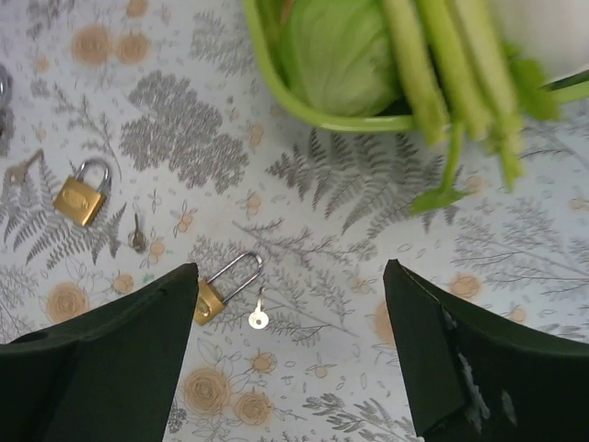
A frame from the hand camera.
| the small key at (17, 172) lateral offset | left by 26 centimetres |
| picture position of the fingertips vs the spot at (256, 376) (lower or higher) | higher |
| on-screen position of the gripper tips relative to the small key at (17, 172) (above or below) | below |
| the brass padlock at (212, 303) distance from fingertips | 16 centimetres |
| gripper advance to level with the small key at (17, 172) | 17 centimetres |
